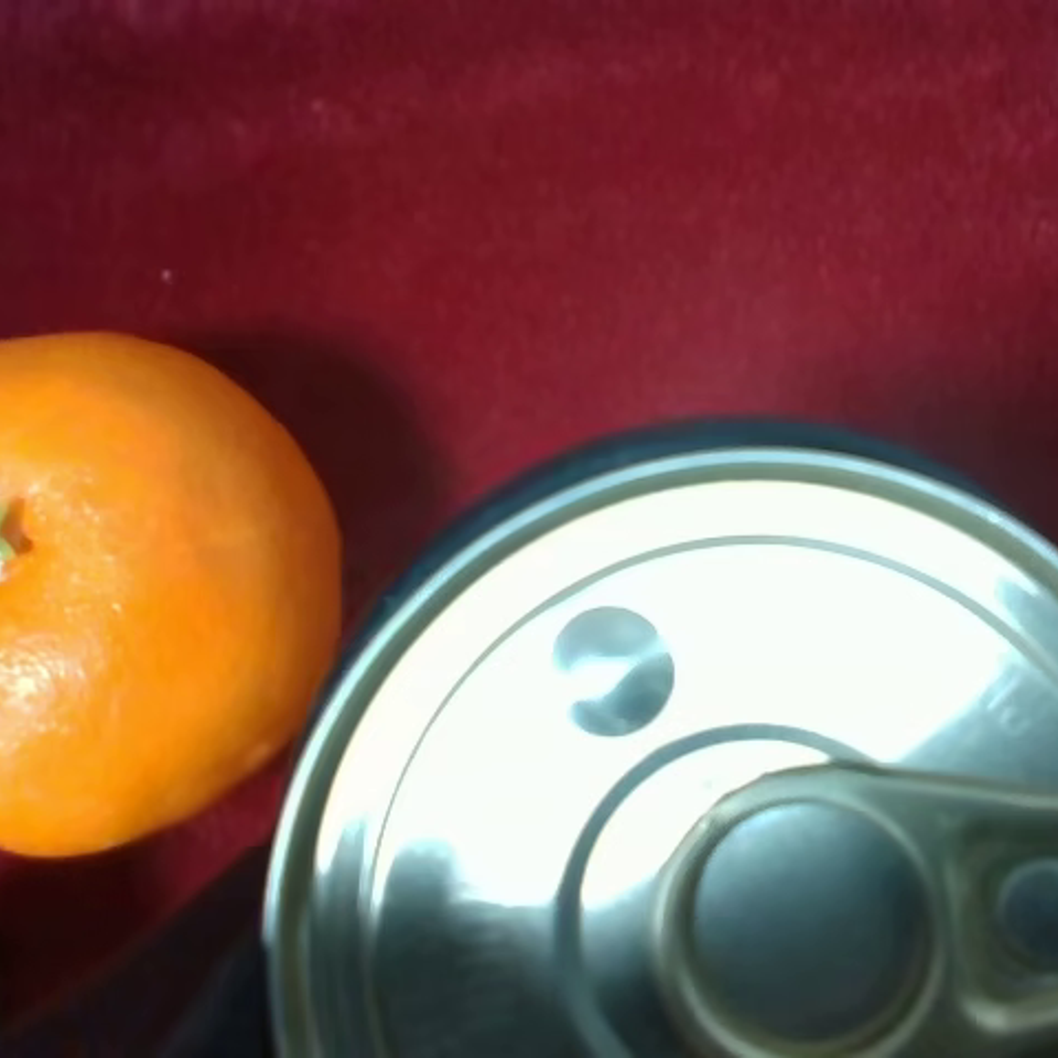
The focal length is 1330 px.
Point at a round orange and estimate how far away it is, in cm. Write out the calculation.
Pixel: (122, 596)
Endpoints: (165, 347), (165, 827)
Apparent size = 827 - 347 = 480 px
True size ≈ 6.7 cm
Distance from the camera = focal length · true size / apparent size = 1330 · 6.7 / 480 = 18.6 cm
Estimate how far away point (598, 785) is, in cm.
9.6
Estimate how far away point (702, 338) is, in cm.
23.2
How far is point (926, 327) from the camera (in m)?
0.23
